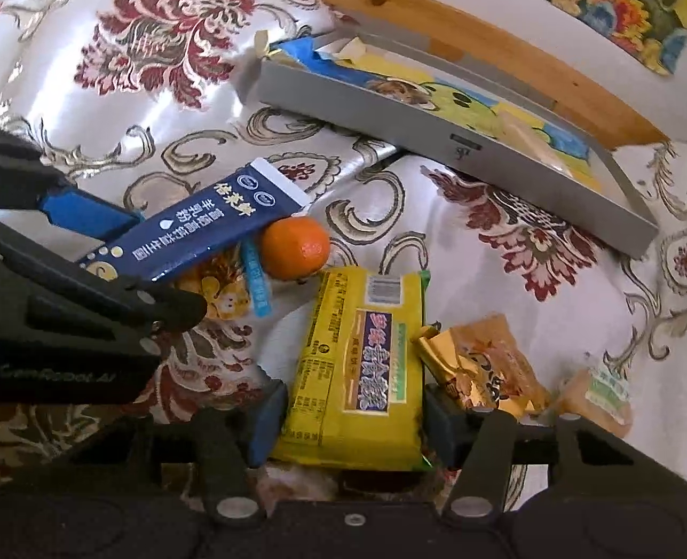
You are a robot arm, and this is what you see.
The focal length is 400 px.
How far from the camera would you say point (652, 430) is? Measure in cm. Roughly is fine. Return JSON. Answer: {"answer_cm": 18}
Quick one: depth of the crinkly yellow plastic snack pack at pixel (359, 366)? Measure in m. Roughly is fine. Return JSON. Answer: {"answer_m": 0.14}
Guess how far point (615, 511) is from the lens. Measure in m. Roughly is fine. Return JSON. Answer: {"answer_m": 0.04}
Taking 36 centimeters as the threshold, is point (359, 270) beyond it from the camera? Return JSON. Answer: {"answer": false}
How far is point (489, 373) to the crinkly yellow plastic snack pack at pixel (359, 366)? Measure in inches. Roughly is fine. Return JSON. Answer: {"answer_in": 2}
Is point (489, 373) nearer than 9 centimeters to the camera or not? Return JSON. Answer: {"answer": false}
